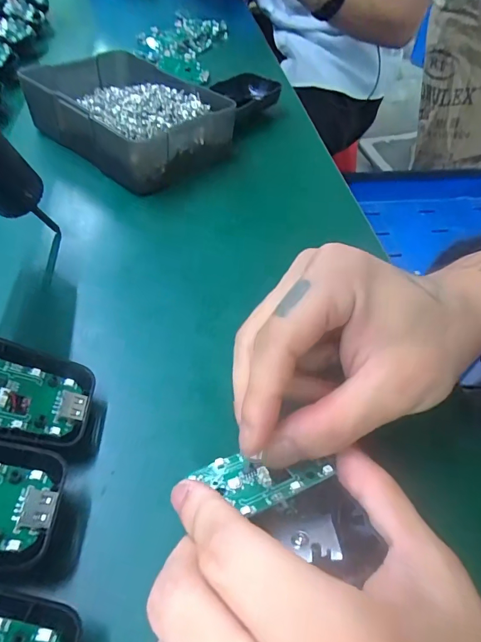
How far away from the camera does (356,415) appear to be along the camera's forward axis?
6.29 inches

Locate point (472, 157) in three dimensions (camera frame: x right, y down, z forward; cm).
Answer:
(71.0, -50.0, 126.3)

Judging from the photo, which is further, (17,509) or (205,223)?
(205,223)

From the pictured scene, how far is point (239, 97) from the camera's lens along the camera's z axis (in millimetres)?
453

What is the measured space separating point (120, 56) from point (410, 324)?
40.1cm

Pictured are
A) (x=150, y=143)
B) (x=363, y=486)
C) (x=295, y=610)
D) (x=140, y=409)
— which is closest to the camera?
(x=295, y=610)

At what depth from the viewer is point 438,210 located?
3.180 ft

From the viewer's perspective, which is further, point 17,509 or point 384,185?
point 384,185

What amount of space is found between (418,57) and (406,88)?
0.449 metres

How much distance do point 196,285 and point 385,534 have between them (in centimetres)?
18.1

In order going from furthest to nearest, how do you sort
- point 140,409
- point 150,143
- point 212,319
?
point 150,143 > point 212,319 > point 140,409

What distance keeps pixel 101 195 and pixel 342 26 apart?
64.6 centimetres

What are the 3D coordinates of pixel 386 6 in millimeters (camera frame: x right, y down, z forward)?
(249, -537, 707)

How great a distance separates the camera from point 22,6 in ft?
1.795

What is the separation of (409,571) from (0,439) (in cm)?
15.7

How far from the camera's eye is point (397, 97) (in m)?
1.976

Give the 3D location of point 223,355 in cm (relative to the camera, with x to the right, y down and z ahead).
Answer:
(-1.0, 2.0, 23.6)

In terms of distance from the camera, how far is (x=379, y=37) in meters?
0.755

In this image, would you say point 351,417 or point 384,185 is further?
point 384,185

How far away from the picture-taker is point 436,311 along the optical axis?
0.544 feet

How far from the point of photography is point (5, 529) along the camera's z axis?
6.00 inches

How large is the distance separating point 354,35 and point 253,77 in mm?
436

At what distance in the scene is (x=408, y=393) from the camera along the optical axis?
0.527ft
